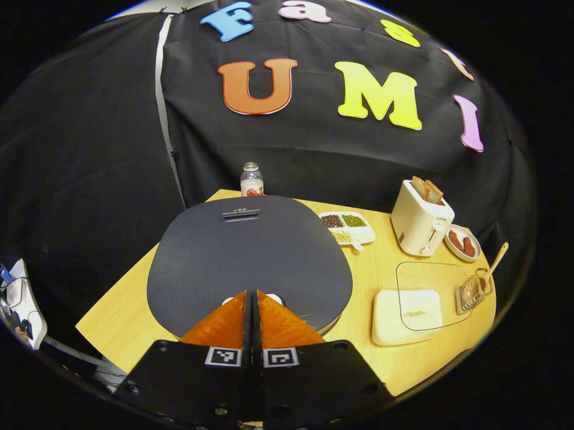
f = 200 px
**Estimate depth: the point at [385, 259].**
441 mm

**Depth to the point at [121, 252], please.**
644 mm

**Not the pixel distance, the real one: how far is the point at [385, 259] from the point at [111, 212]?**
1028 mm

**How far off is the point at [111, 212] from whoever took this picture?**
565 mm

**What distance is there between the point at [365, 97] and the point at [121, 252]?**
1319 mm

